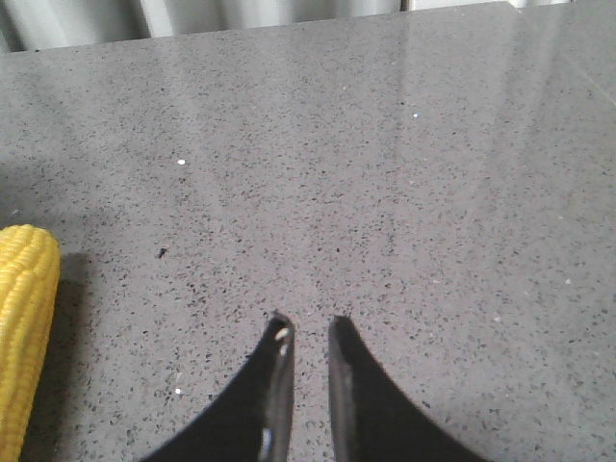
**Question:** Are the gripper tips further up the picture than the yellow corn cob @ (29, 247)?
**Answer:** No

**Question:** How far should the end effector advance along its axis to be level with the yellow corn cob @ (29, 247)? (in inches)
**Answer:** Approximately 5.3 in

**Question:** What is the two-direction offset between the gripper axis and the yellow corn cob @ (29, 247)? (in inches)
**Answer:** 5.8 in to the left and 1.2 in down

